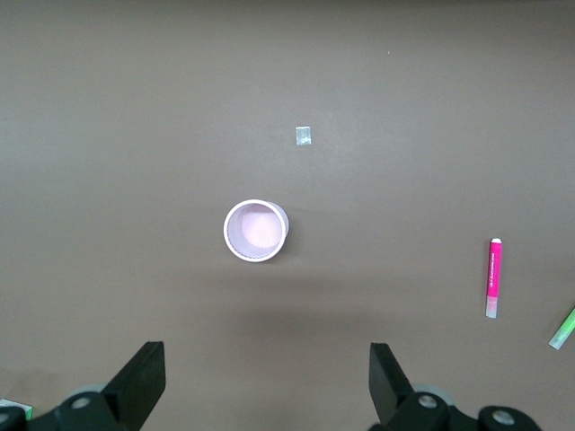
the table @ (268,376) depth estimate = 612mm
